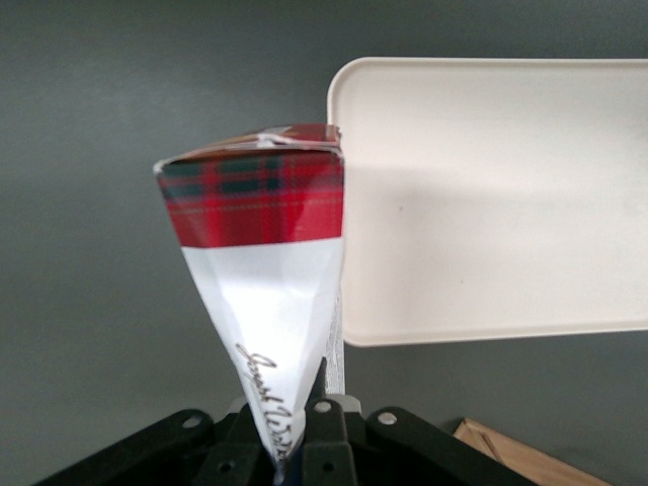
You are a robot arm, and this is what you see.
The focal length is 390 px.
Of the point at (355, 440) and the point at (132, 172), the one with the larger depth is the point at (132, 172).
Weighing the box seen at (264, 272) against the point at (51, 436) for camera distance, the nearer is the box seen at (264, 272).
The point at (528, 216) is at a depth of 14.6 in.
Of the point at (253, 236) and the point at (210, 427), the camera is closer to the point at (253, 236).
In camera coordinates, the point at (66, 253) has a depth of 13.9 in.
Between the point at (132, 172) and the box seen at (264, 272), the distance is 11.9 in.
